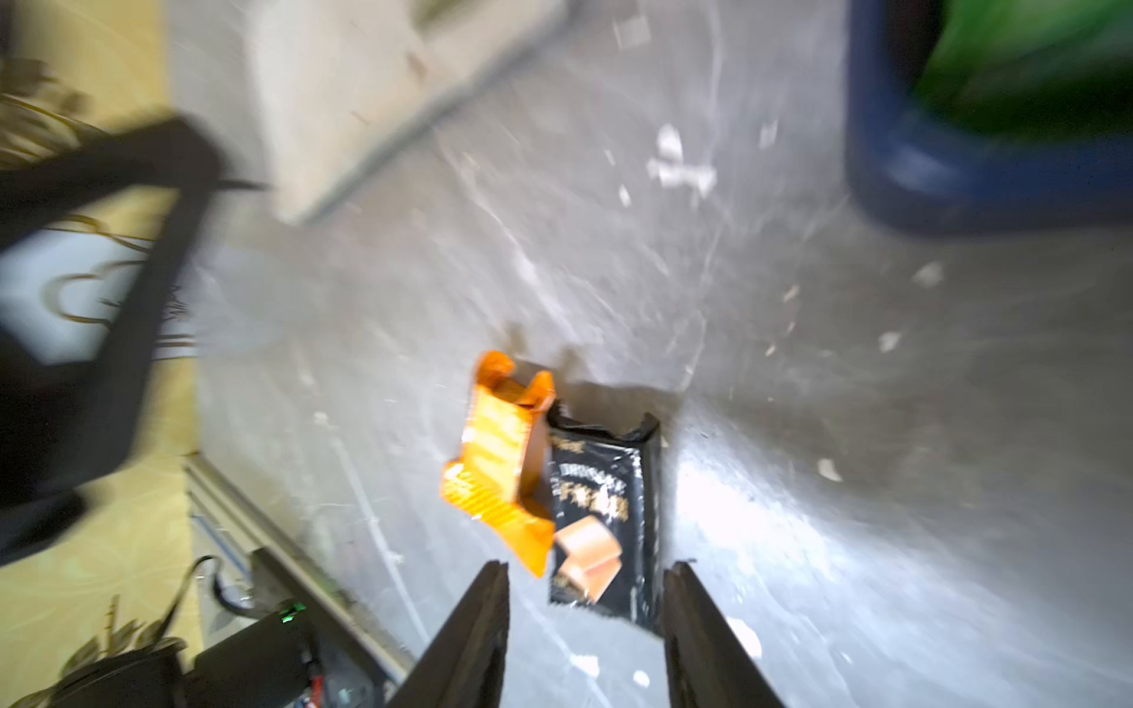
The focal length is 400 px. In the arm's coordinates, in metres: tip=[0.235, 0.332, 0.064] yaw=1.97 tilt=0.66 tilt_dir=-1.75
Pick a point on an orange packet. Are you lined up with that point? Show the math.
Orange packet: pixel (497, 466)
Where the gripper would land if lowered vertically: (657, 494)
Error right in the picture ≈ -0.067 m
Error up in the picture ≈ -0.002 m
Picture right, in the arm's axes = (cos(yaw), sin(yaw)) = (cos(1.97), sin(1.97)) = (-0.389, 0.921)
Picture up, in the arm's axes = (-sin(yaw), cos(yaw)) = (-0.921, -0.389)
Move = error right × picture right + error up × picture up = -0.067 × (-0.389, 0.921) + (-0.002) × (-0.921, -0.389) = (0.028, -0.061) m
Target = tip + move = (0.235, 0.332) + (0.028, -0.061) = (0.263, 0.271) m
Distance to move = √(0.028² + (-0.061)²) = 0.067 m
Lined up (within 0.02 m)? 0.067 ≥ 0.02, so no
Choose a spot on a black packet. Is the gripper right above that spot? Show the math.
Black packet: pixel (603, 489)
Where the gripper would land if lowered vertically: (657, 494)
Error right in the picture ≈ -0.019 m
Error up in the picture ≈ -0.001 m
Picture right, in the arm's axes = (cos(yaw), sin(yaw)) = (cos(1.97), sin(1.97)) = (-0.389, 0.921)
Picture up, in the arm's axes = (-sin(yaw), cos(yaw)) = (-0.921, -0.389)
Move = error right × picture right + error up × picture up = -0.019 × (-0.389, 0.921) + (-0.001) × (-0.921, -0.389) = (0.008, -0.017) m
Target = tip + move = (0.235, 0.332) + (0.008, -0.017) = (0.243, 0.315) m
Distance to move = √(0.008² + (-0.017)²) = 0.019 m
Lined up (within 0.02 m)? 0.019 < 0.02, so yes
